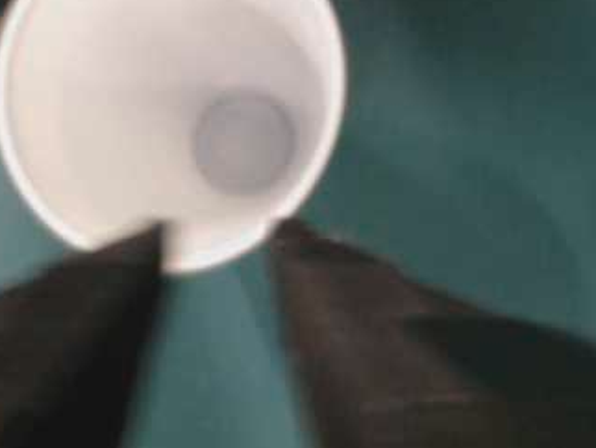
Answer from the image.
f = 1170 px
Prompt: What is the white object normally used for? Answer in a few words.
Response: Holding drinks

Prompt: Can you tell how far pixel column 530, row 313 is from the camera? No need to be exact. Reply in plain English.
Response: The depth of pixel column 530, row 313 is 298mm.

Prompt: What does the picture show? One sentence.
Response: Two dark, blurry gripper fingers reach toward a white cup, seen from above against a teal surface.

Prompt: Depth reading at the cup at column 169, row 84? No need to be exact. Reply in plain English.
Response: Seen from the camera, the cup at column 169, row 84 lies at a depth of 308mm.

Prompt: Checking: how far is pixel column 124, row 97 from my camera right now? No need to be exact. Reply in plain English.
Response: Pixel column 124, row 97 appears at a camera distance of 294mm.

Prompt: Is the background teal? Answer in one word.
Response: Yes

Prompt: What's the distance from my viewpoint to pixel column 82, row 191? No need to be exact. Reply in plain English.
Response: Pixel column 82, row 191 lies at roughly 268mm from the camera.

